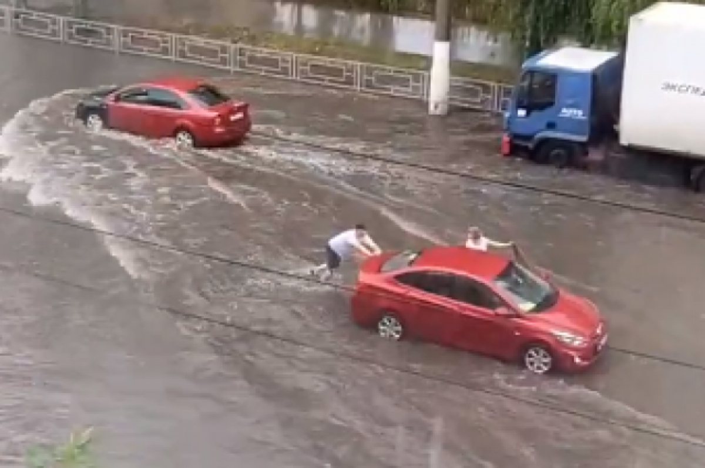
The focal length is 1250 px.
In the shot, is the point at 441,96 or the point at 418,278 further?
the point at 441,96

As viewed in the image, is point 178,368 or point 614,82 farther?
point 614,82

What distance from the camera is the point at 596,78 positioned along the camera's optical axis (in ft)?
71.3

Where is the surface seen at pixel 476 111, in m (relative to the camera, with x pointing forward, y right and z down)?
(25.44, 2.51, -2.48)

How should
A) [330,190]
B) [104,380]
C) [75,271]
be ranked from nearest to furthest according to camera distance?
1. [104,380]
2. [75,271]
3. [330,190]

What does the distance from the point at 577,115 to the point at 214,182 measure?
638cm

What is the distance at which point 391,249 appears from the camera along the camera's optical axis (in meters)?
18.2

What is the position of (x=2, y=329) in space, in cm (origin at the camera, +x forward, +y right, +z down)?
(1574, -440, 120)

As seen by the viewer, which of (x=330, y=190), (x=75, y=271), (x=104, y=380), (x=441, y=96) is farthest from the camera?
(x=441, y=96)

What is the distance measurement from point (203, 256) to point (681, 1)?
38.7ft

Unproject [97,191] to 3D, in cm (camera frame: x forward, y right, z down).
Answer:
(2034, -414, -69)

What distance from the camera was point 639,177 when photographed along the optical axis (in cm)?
2166

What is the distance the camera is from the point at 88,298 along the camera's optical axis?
1656 cm

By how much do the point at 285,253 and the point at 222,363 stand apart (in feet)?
11.6

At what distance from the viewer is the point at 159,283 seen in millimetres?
16953

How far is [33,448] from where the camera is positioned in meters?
6.33

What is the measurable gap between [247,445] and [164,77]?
586 inches

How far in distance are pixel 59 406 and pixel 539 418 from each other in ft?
17.4

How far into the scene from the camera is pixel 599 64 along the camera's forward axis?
2197 cm

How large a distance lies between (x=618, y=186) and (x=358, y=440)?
383 inches

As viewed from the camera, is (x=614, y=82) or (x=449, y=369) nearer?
(x=449, y=369)

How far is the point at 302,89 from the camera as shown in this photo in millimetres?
26656

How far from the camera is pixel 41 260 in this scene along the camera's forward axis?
1781 cm
